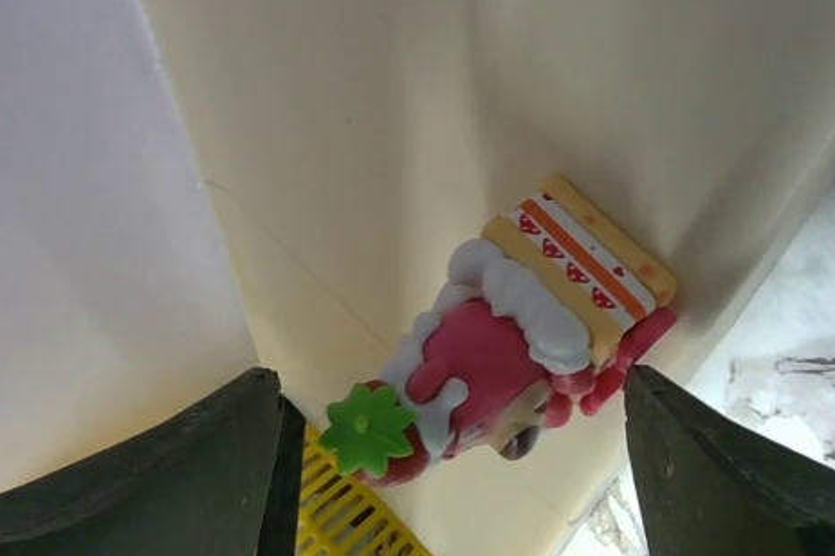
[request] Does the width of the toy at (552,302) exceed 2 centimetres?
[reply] Yes
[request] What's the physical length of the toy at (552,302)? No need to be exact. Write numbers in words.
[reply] Seven centimetres
